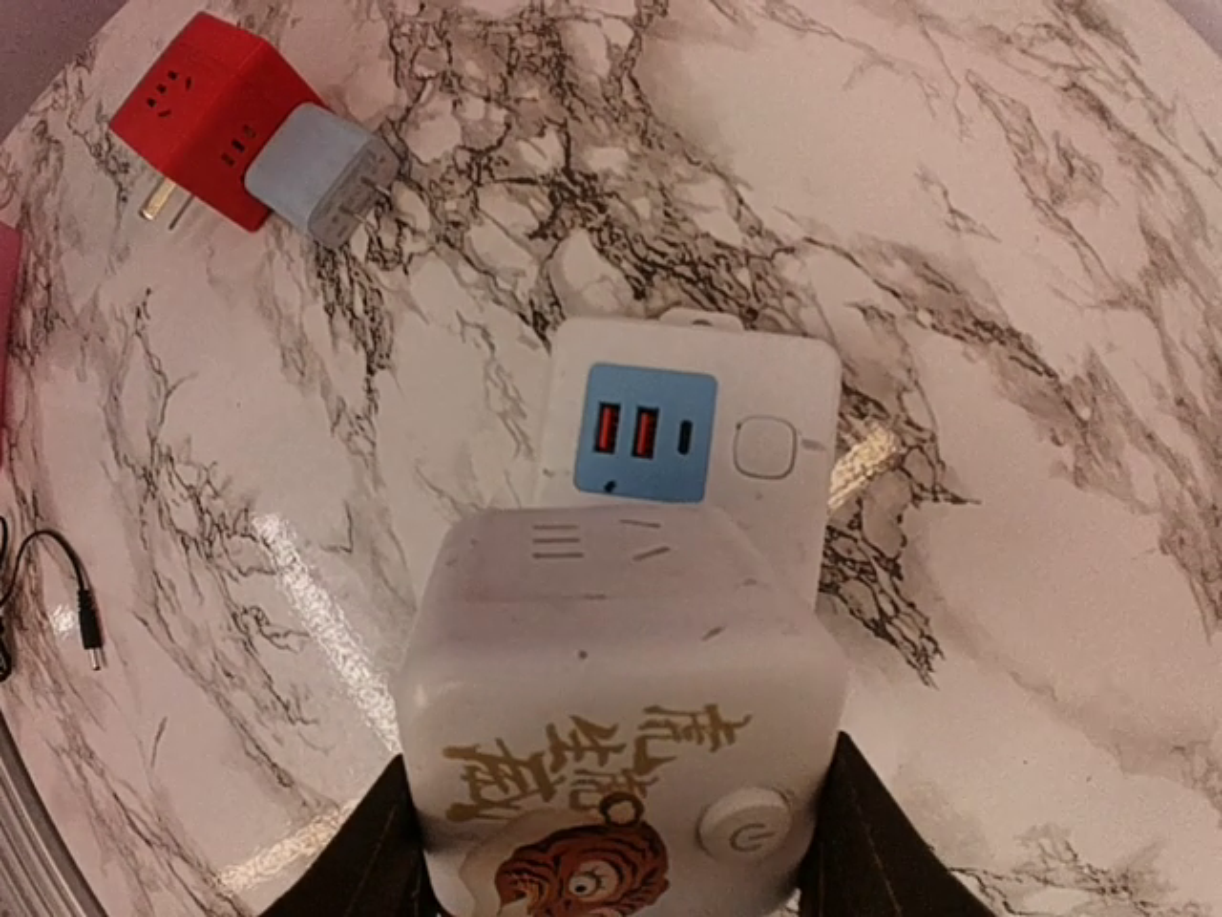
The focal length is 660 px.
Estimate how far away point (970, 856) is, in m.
0.167
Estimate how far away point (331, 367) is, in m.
0.219
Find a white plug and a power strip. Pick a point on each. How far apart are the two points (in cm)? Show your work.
White plug: at (319, 172), depth ≈ 20.0 cm
Power strip: at (680, 409), depth ≈ 16.9 cm
Gap across the image ≈ 14.5 cm
Depth gap = 20.0 − 16.9 = 3.1 cm
Total distance = √(gap across the image² + depth gap²) = √(14.5² + 3.1²) = 14.8 cm
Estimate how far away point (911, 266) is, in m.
0.193
